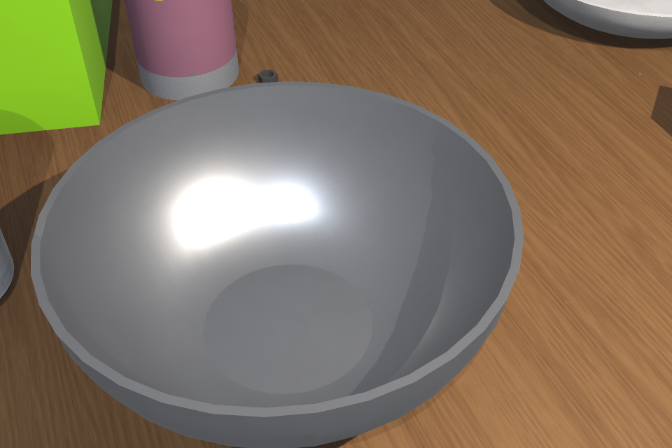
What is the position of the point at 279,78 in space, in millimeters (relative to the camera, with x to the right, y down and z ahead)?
(-32, -83, 467)

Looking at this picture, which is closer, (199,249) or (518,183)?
(199,249)

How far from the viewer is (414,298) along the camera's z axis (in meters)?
0.328

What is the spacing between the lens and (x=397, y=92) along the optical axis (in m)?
0.456

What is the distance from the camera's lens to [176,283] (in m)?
0.337

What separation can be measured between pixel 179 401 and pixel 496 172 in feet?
0.470

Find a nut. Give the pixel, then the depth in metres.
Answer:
(267,76), 0.466 metres

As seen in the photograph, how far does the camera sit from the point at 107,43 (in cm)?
49.6

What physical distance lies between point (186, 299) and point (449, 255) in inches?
4.24

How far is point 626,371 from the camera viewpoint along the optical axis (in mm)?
313

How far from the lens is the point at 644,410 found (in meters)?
0.300

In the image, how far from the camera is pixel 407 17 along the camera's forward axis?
0.518 metres

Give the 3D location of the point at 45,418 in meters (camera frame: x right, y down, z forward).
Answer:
(-0.106, 0.071, 0.300)

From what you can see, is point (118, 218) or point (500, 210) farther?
point (118, 218)

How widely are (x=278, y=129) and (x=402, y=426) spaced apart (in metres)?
0.138

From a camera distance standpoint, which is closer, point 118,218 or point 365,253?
point 118,218

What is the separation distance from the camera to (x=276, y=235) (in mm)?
360

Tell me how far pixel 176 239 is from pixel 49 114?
132 millimetres
